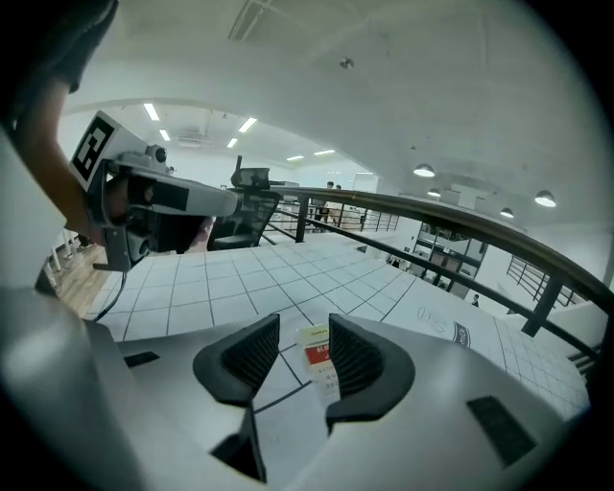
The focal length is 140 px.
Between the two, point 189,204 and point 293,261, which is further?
point 293,261

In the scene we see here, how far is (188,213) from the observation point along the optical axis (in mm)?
106

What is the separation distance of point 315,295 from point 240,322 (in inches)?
5.73

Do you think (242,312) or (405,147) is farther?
(405,147)

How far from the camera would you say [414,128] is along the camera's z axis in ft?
7.863

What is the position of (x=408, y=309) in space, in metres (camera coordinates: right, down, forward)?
(0.220, 0.140, 0.252)

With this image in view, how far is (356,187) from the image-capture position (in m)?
5.117

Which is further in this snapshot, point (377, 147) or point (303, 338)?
point (377, 147)

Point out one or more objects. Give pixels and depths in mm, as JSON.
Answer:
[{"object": "packet", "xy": [317, 357], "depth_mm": 141}]

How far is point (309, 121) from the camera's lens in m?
2.216

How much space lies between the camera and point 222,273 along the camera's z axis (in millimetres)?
287

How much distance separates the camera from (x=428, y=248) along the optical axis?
573.6 centimetres

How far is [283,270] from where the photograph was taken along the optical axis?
1.136 ft

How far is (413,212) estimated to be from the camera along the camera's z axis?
493 millimetres

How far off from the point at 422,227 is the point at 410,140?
14.987ft

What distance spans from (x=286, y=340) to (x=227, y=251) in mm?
315

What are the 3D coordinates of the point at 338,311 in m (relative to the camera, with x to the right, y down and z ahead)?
(0.060, 0.120, 0.238)

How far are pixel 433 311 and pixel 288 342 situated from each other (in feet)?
1.055
